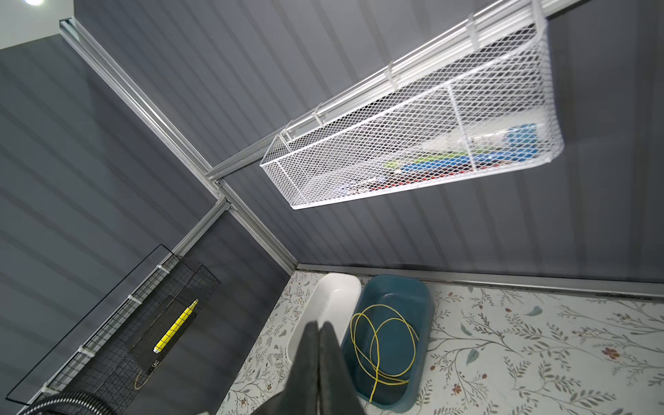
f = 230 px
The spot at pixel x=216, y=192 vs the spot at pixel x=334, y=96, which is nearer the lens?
the spot at pixel x=334, y=96
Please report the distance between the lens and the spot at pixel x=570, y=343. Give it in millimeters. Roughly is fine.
369 millimeters
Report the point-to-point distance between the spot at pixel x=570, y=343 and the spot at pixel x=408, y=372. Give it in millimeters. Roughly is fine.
264 millimeters
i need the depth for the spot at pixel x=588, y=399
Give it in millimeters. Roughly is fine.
324 millimeters
